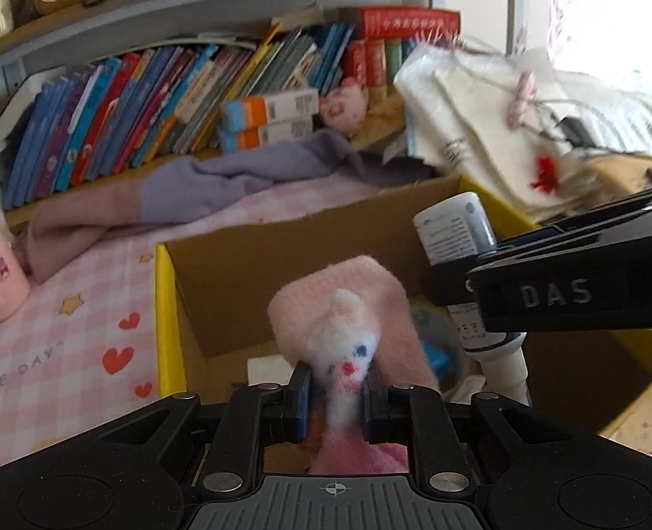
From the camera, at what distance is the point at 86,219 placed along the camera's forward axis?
0.443 metres

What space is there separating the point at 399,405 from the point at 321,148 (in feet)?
1.715

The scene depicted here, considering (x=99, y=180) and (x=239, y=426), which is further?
(x=99, y=180)

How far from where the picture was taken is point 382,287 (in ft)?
0.523

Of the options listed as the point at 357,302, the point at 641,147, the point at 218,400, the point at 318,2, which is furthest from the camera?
the point at 641,147

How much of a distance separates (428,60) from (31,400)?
0.621 m

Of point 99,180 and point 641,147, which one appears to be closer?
point 99,180

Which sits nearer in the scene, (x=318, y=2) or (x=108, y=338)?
(x=108, y=338)

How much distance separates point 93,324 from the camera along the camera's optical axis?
348mm

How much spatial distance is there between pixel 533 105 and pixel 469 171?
19.0 cm

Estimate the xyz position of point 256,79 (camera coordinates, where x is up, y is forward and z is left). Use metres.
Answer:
(0.298, 0.565, 0.112)

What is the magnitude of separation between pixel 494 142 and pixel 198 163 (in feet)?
1.282

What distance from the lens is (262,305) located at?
29.4 cm

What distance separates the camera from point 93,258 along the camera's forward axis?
443mm

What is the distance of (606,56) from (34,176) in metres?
1.710

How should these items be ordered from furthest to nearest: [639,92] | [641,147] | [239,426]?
[639,92] > [641,147] > [239,426]

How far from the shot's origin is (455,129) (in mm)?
432

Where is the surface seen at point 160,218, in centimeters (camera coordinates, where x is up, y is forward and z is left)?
(6.2, 47.2, 21.7)

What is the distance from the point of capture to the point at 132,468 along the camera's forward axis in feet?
0.192

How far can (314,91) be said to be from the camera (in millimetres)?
564

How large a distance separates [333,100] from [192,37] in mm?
249

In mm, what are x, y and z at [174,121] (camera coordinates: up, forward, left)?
(234, 565, 247)

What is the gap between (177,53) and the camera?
0.500 metres
